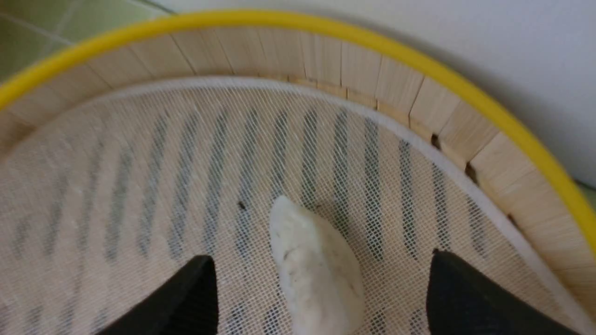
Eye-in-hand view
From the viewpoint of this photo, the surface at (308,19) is 163mm away.
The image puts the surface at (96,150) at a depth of 184mm.
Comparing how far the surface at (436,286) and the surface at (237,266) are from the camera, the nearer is the surface at (436,286).
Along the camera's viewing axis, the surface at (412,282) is 163mm out.
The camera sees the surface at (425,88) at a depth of 167mm.
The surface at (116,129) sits 186mm from the camera.
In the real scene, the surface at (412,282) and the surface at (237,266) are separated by 70mm, point to point.
